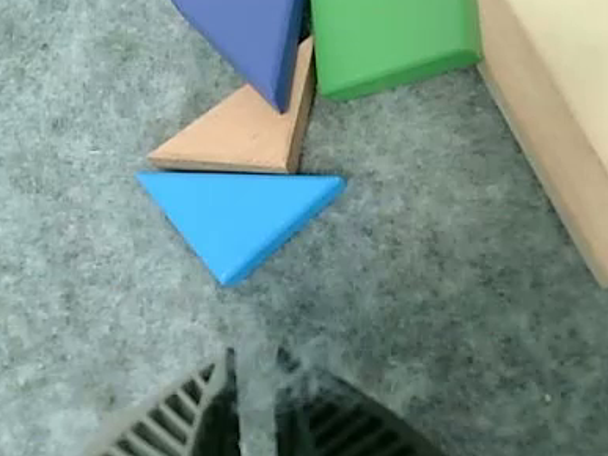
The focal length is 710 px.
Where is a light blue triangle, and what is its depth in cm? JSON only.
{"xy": [241, 213], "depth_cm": 15.7}
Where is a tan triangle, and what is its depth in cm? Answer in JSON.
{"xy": [247, 137], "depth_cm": 16.1}
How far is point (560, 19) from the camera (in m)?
0.157
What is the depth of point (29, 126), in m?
0.187
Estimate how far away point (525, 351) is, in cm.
14.4
